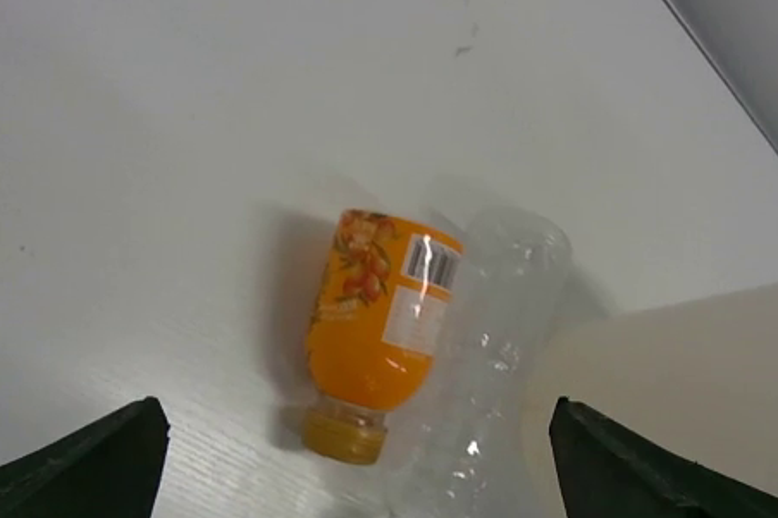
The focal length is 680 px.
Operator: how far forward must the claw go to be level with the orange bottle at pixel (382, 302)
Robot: 11.9cm
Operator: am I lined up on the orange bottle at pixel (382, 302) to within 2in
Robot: No
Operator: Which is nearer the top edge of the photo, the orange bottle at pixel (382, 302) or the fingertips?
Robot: The orange bottle at pixel (382, 302)
